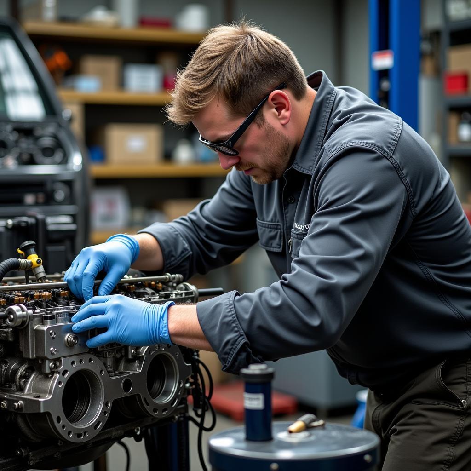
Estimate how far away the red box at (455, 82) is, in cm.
485.2
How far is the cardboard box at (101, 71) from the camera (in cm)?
477.0
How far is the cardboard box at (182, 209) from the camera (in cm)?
489.1
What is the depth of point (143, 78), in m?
4.926
